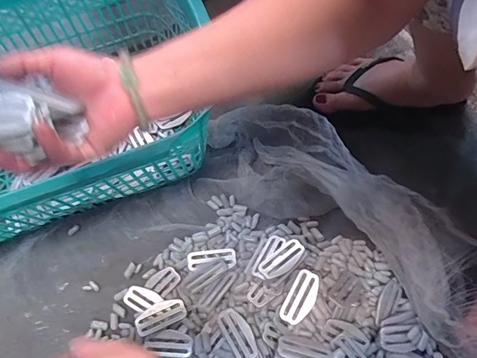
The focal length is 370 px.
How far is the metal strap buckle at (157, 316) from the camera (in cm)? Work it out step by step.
Opposite edges: (135, 328), (184, 304)
Real span ~ 6.4 cm
Span in the image = sqrt((184 - 135)**2 + (328 - 304)**2) = 55 px
Distance from the camera = focal length * real span / span in the image = 370 * 6.4 / 55 = 43.1 cm
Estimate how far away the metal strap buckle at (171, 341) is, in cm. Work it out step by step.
Opposite edges: (143, 343), (193, 343)
Real span ~ 5.7 cm
Span in the image = 193 - 143 = 50 px
Distance from the camera = focal length * real span / span in the image = 370 * 5.7 / 50 = 42.2 cm
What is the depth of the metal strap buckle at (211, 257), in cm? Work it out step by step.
Opposite edges: (187, 261), (236, 257)
Real span ~ 6.2 cm
Span in the image = sqrt((236 - 187)**2 + (261 - 257)**2) = 49 px
Distance from the camera = focal length * real span / span in the image = 370 * 6.2 / 49 = 46.8 cm
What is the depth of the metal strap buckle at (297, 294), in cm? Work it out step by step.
Opposite edges: (314, 273), (288, 323)
Real span ~ 6.3 cm
Span in the image = sqrt((314 - 288)**2 + (323 - 273)**2) = 56 px
Distance from the camera = focal length * real span / span in the image = 370 * 6.3 / 56 = 41.6 cm
